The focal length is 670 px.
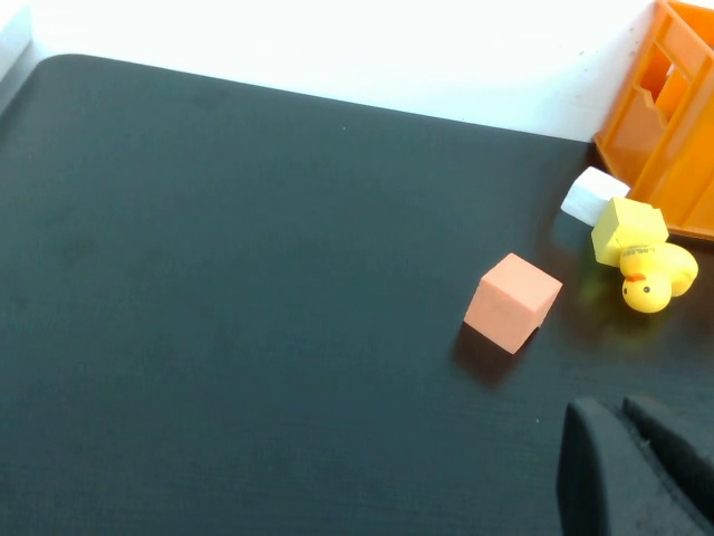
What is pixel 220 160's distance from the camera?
0.489 metres

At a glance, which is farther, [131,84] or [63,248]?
[131,84]

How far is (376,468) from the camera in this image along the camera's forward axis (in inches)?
12.63

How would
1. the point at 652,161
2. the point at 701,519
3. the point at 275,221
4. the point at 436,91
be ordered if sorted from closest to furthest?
the point at 701,519 → the point at 275,221 → the point at 652,161 → the point at 436,91

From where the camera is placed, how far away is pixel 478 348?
0.394m

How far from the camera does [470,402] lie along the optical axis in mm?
362

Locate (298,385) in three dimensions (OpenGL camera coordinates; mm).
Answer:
(-28, -56, -349)

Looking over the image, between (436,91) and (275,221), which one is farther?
(436,91)

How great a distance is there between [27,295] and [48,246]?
0.041 meters

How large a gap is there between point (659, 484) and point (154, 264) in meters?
0.350

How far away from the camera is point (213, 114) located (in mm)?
536

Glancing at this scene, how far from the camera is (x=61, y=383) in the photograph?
0.323m

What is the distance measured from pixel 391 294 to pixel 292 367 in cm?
8.9

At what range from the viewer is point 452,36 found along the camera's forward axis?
56.2 cm

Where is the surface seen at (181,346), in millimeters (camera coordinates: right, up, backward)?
(-90, -36, -354)

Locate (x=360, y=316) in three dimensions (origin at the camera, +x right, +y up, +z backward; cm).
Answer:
(0.5, -2.3, -39.6)

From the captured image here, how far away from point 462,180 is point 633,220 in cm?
13.1

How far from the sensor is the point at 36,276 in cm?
37.2

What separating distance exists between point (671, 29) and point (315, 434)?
42.1cm

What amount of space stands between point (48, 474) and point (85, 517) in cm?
2.7

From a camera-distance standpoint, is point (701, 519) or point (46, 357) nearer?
point (701, 519)

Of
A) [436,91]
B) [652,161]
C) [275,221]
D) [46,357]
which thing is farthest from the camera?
[436,91]

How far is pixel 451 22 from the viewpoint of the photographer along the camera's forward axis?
0.555 m
